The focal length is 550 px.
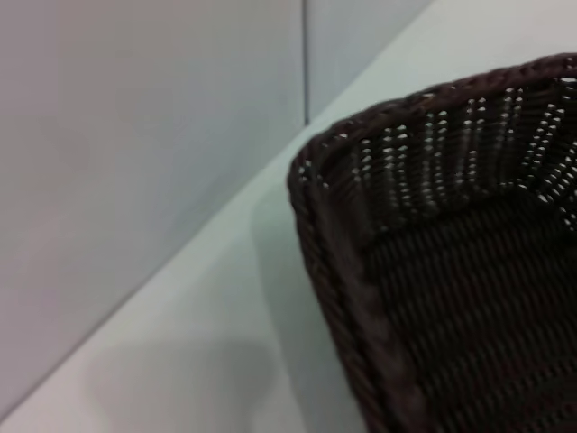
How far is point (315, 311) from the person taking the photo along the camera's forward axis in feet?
1.314

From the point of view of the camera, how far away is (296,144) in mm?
463

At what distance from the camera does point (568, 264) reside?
0.401m

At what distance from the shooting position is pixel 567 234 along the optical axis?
41.1 centimetres
